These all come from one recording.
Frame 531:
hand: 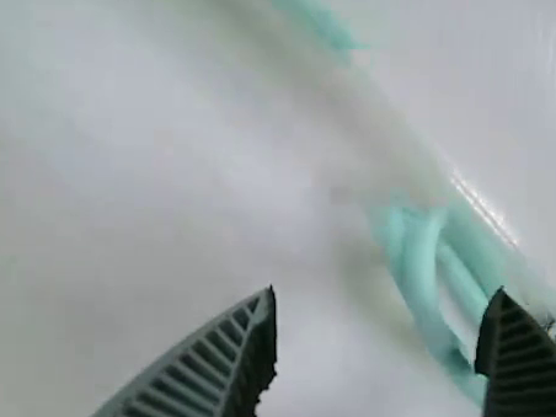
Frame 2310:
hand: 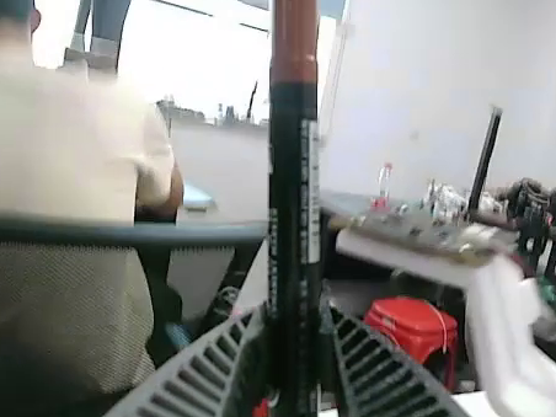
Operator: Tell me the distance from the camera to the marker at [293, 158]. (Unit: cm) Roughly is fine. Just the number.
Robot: 12
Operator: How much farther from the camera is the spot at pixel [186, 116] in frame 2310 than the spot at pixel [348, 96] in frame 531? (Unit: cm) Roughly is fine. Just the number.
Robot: 233
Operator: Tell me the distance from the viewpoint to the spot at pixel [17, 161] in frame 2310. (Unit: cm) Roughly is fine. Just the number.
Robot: 69
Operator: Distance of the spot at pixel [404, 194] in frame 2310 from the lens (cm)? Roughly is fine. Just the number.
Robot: 308
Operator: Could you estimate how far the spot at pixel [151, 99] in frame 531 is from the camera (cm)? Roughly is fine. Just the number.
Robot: 13
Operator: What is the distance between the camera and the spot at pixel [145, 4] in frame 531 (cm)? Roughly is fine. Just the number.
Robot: 13
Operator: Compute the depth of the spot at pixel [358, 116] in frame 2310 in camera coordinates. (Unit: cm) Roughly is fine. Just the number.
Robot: 286
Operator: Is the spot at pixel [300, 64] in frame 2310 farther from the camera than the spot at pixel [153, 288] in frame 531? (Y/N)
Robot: N.
